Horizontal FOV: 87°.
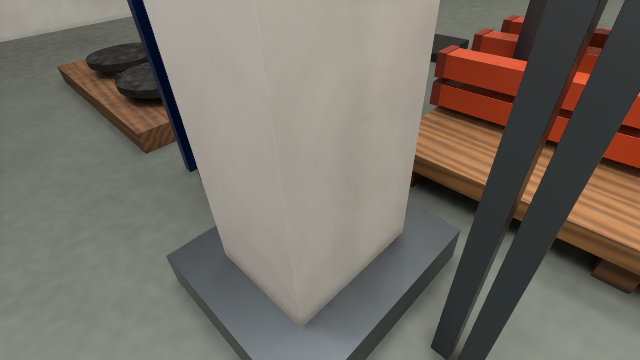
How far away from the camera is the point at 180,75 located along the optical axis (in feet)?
2.083

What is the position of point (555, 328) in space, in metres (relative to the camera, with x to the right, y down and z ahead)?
(0.656, 0.414, 0.939)

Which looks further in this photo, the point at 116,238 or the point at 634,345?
the point at 116,238

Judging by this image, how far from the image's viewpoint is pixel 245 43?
0.436 metres

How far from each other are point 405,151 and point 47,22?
4.714 m

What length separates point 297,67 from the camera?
1.550ft

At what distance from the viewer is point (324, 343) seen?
0.801 m

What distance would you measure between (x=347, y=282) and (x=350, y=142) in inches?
17.63

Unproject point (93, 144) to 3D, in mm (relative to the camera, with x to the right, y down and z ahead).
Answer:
(-1229, -193, 1829)

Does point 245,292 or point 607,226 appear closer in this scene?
point 245,292

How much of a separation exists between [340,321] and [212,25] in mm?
709

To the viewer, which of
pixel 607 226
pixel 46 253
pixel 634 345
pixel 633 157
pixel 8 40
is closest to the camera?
pixel 634 345

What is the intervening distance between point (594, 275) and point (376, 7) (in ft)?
3.580

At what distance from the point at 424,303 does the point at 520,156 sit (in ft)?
2.155

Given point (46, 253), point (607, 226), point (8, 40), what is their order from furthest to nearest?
point (8, 40), point (46, 253), point (607, 226)

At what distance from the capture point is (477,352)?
779 millimetres

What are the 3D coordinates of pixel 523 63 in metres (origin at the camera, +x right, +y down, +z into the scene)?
(0.785, -0.449, 1.300)

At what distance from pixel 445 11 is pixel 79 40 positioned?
4.003 metres

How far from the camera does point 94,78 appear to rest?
2283mm

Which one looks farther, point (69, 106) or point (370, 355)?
point (69, 106)

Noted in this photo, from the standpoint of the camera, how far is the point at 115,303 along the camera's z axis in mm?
1055

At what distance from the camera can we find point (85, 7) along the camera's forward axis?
3.964 metres

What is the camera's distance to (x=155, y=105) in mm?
1907
